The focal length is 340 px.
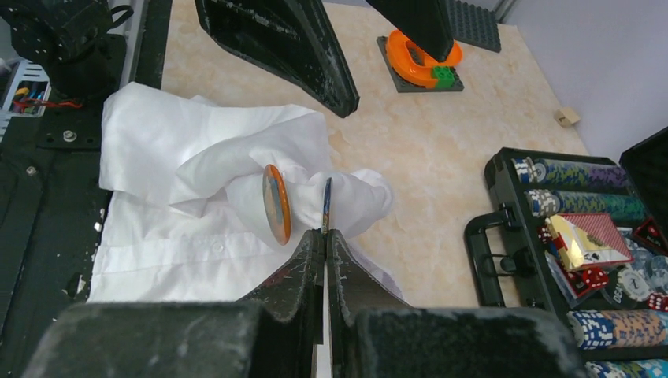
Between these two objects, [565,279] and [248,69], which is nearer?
[565,279]

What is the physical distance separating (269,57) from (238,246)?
268 millimetres

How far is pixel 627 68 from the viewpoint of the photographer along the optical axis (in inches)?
21.37

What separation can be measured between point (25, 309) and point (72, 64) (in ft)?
0.855

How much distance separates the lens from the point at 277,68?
16.3 cm

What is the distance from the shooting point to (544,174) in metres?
0.470

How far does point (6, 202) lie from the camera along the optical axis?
1.151ft

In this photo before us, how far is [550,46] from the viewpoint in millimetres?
677

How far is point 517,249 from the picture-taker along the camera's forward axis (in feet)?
1.412

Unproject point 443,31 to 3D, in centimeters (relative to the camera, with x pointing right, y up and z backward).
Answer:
(5.5, 8.1, -17.1)

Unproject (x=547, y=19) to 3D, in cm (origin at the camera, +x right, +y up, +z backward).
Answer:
(43.1, 34.8, -68.2)

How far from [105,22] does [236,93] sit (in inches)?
6.78

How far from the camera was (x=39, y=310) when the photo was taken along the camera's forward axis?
31.6 cm

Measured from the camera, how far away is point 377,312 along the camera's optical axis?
0.111 ft

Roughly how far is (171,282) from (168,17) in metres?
0.432

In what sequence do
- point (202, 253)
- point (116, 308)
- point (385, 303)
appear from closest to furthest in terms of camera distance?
point (116, 308) → point (385, 303) → point (202, 253)

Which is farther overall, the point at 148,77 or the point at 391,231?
the point at 148,77
